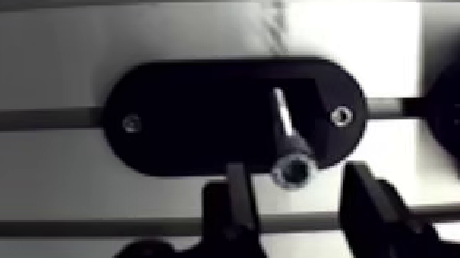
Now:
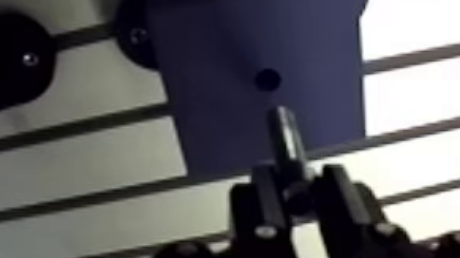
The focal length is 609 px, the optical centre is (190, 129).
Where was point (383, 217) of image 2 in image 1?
on the gripper
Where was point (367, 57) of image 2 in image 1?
out of view
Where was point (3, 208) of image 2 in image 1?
out of view
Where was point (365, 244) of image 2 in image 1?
on the gripper
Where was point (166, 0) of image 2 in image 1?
out of view
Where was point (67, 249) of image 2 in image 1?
out of view
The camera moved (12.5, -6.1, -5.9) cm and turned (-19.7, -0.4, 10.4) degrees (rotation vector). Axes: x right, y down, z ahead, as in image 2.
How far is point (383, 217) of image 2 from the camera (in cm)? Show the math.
In image 1: it moves with the camera, so can't triangulate
Depth ≈ 14.8 cm
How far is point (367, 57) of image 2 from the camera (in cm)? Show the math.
In image 1: out of view, so can't triangulate
Depth ≈ 29.9 cm
